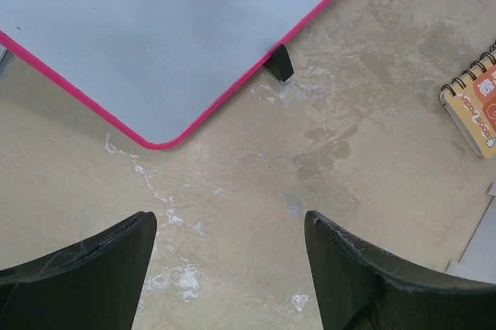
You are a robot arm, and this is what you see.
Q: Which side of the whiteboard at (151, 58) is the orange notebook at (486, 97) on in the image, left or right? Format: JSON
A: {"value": "right"}
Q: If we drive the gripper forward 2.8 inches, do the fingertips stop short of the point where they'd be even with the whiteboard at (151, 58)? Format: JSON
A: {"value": true}
